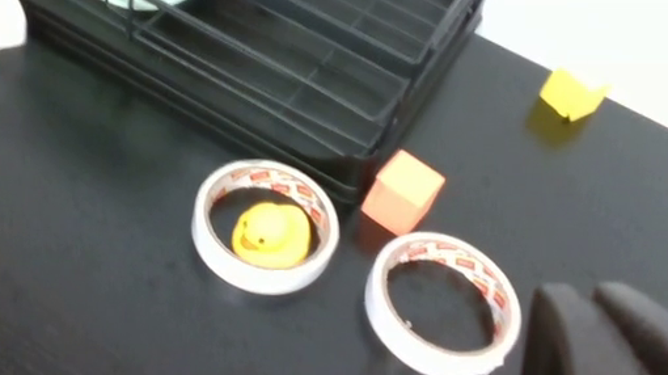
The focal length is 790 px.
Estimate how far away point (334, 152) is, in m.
0.58
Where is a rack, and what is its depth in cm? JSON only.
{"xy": [266, 53], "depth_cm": 64.2}
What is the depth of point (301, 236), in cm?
49.8
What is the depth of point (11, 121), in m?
0.54
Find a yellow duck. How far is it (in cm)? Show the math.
Position in the image: (271, 234)
Edge pixels: (234, 231), (309, 240)
Span in the image = sqrt((309 - 234)**2 + (240 - 231)**2) = 76 px
True span ~ 4.8 cm
Distance = focal length * true span / span in the image = 790 * 4.8 / 76 = 49.9 cm
